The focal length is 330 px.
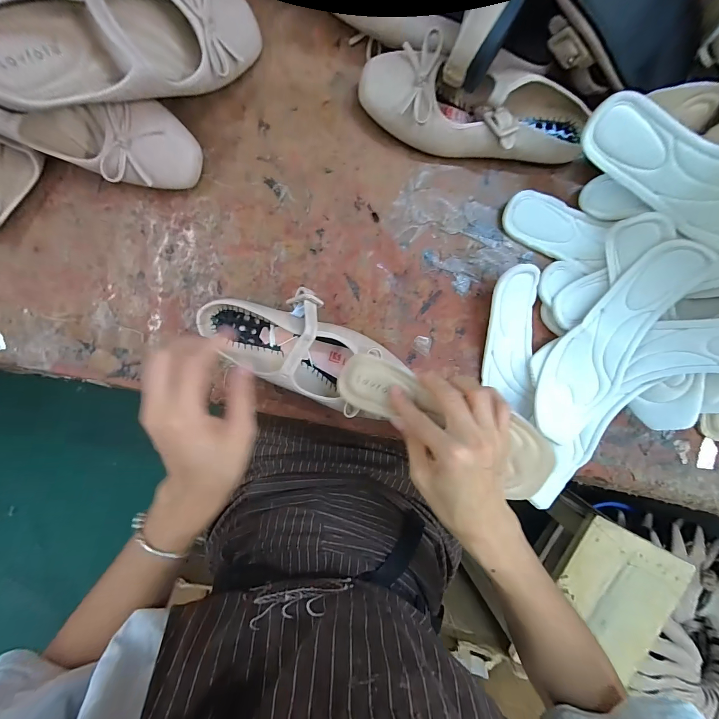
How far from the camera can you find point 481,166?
37.3cm

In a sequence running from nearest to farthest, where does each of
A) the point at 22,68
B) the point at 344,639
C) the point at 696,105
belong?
1. the point at 344,639
2. the point at 22,68
3. the point at 696,105

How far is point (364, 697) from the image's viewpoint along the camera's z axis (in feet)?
0.521

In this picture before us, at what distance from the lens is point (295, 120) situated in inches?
14.15

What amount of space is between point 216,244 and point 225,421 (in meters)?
0.215

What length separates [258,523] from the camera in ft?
1.233

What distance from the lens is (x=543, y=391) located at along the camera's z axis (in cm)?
36.9

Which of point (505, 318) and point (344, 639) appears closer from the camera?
point (344, 639)

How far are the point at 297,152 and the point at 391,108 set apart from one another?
106 mm

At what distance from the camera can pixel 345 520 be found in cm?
37.2

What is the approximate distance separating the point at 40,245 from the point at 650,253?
0.637 meters

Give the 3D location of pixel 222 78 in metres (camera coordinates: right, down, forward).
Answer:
(-0.132, -0.269, 0.318)

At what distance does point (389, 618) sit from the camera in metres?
0.229

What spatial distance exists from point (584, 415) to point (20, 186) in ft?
2.147

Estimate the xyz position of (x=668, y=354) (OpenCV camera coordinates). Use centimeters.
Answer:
(31.4, -0.5, 33.8)

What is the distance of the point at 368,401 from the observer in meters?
0.321

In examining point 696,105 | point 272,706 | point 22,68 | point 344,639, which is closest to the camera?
point 272,706

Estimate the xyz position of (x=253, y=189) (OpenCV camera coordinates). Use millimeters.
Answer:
(-115, -185, 362)

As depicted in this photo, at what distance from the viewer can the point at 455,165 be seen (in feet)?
1.225

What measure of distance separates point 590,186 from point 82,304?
1.865 ft

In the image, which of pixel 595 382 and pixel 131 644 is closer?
pixel 131 644

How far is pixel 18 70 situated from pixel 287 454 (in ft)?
1.389
